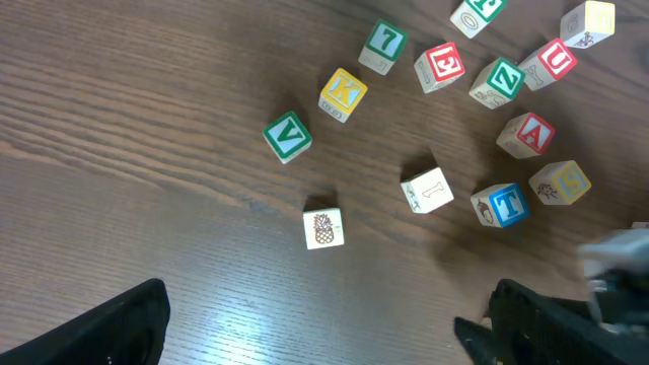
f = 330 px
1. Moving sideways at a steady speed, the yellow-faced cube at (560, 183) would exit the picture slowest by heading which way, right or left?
left
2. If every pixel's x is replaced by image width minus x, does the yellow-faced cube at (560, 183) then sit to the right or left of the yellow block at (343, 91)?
left
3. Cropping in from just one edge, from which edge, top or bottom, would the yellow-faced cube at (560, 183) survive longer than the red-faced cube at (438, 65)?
top
